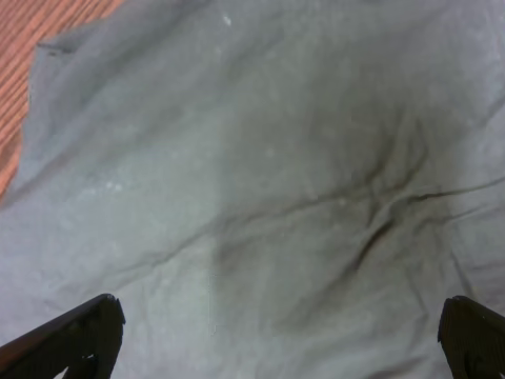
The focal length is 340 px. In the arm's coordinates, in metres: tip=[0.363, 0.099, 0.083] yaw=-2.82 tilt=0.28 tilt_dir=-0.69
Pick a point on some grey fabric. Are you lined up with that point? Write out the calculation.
Grey fabric: at (291, 179)
Going straight down, the gripper lands at: (308, 221)
Gap right in the picture ≈ -0.009 m
Gap up in the picture ≈ 0.022 m
Picture right, in the arm's axes = (cos(yaw), sin(yaw)) = (cos(-2.82), sin(-2.82)) = (-0.949, -0.316)
Picture up, in the arm's axes = (-sin(yaw), cos(yaw)) = (0.316, -0.949)
Move = gap right * picture right + gap up * picture up = -0.009 * (-0.949, -0.316) + 0.022 * (0.316, -0.949) = (0.015, -0.018) m
New position = tip + move = (0.363, 0.099) + (0.015, -0.018) = (0.378, 0.081) m
Length of the move = sqrt(0.015^2 + (-0.018)^2) = 0.023 m
Lined up (within 0.02 m)? 0.023 >= 0.02, so no
